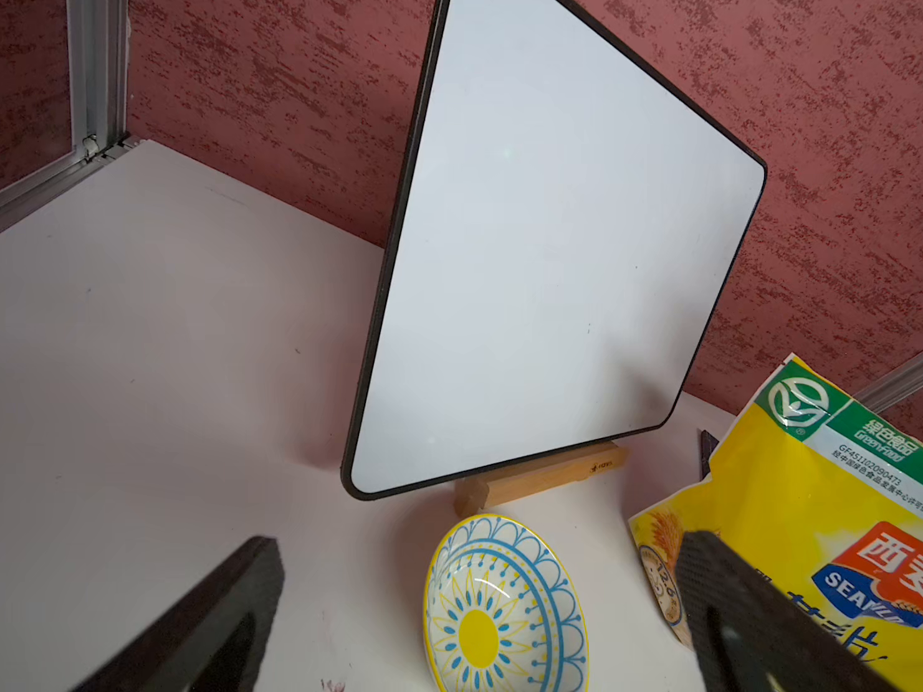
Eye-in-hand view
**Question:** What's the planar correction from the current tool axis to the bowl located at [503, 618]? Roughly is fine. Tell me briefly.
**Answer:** Translate 1 inch right and 9 inches down.

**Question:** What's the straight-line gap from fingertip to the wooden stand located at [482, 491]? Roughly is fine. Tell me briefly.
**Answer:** 9 inches away.

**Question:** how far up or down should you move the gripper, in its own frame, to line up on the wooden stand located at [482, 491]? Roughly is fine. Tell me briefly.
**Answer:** Move the gripper 7 inches down.

